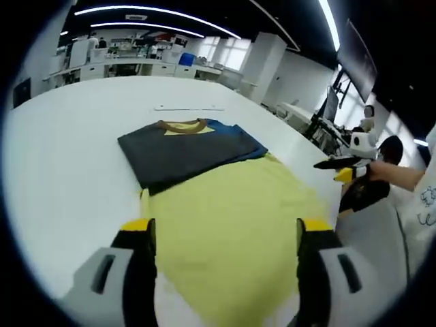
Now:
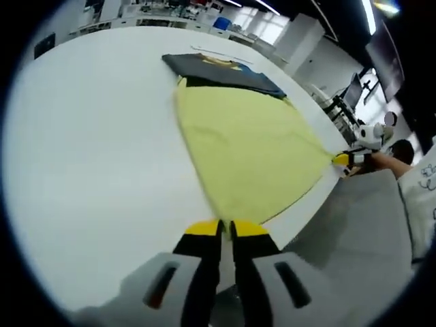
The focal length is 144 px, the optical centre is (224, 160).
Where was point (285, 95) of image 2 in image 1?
[266, 150]
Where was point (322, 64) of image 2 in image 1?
[289, 78]
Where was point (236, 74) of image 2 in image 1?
[207, 142]
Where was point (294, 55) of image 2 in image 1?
[261, 76]
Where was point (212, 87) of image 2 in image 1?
[181, 183]
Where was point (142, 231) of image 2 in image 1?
out of view
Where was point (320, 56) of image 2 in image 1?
[286, 68]
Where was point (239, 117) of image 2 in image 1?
[221, 225]
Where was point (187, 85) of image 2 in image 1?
[151, 195]
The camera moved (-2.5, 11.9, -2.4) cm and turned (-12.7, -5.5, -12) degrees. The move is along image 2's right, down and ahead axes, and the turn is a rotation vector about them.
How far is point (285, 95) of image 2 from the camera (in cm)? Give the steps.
Same point in image 1: (266, 150)
Lens distortion: too large to triangulate
Depth by eye ~ 38.7 cm
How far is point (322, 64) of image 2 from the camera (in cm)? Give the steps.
Same point in image 1: (289, 78)
Lens distortion: too large to triangulate
Depth by eye ~ 316.2 cm
